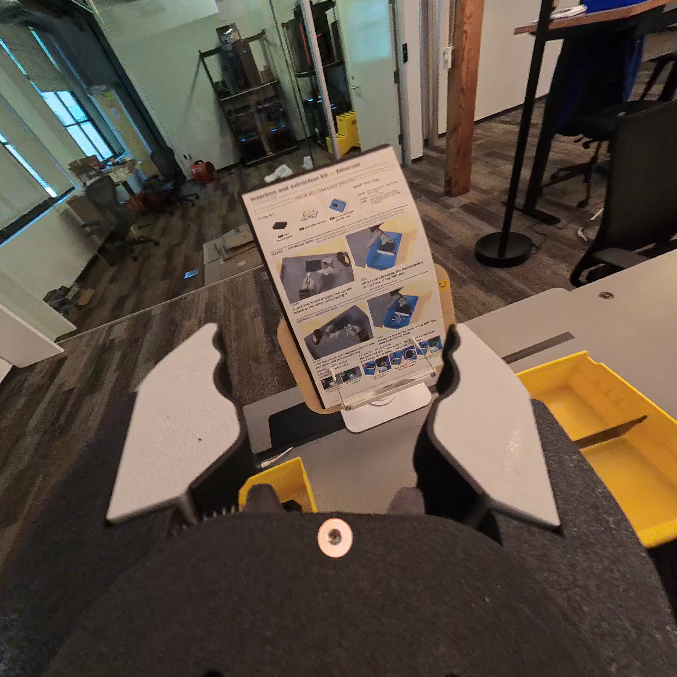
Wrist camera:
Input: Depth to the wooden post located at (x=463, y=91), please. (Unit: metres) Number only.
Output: 2.33
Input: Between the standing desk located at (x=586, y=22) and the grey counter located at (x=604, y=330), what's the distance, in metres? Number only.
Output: 1.94
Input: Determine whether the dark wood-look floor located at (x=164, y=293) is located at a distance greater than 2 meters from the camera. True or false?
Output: true
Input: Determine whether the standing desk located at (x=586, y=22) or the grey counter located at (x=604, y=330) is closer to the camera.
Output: grey counter
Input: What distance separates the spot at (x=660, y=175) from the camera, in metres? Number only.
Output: 1.04
